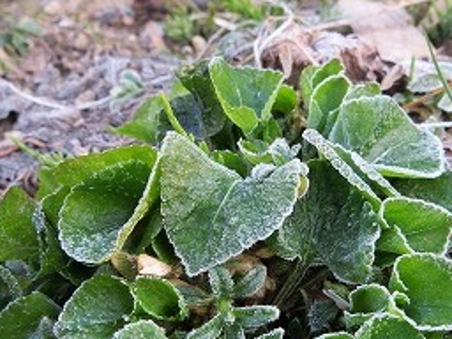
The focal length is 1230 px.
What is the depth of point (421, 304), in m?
0.374
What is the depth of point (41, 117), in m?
0.523
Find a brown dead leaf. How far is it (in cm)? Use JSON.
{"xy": [384, 29], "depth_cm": 51.9}
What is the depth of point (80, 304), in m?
0.372
